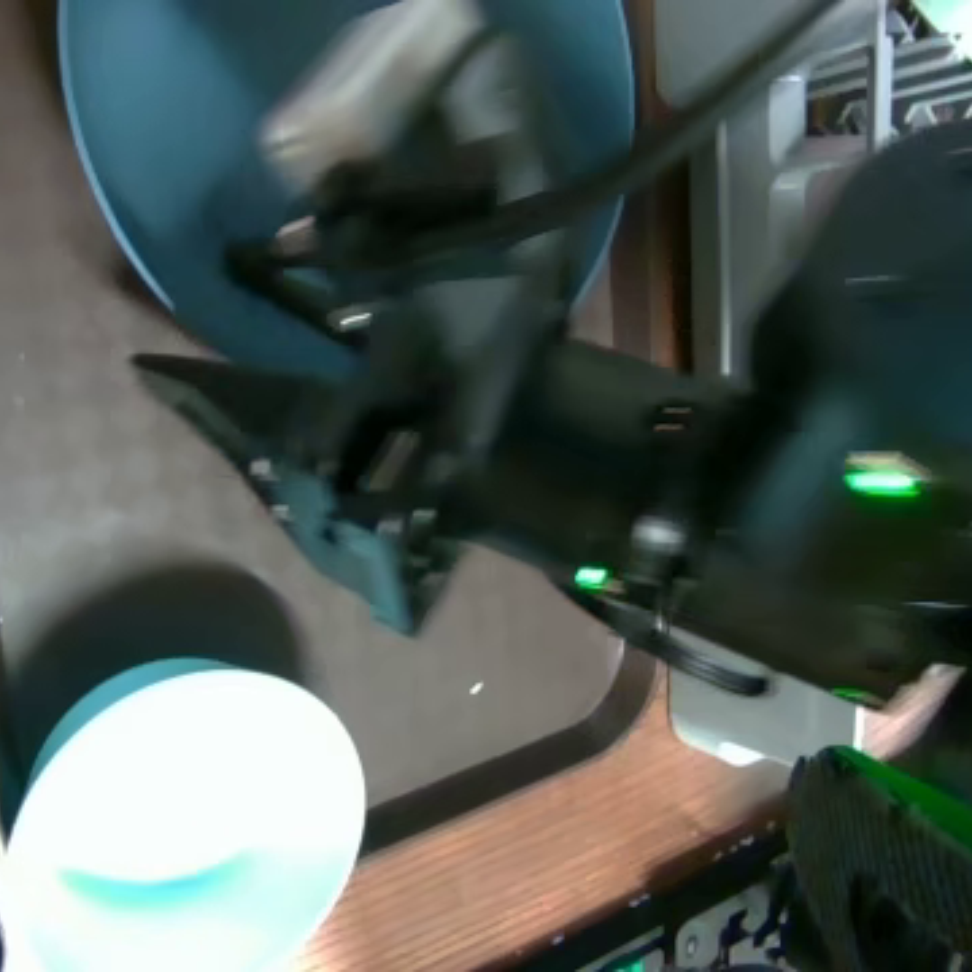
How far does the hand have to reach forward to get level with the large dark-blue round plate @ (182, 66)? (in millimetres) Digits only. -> 250
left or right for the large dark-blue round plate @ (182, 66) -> left
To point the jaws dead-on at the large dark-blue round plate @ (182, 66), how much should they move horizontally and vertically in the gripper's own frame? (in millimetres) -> 64 to the left / 70 up
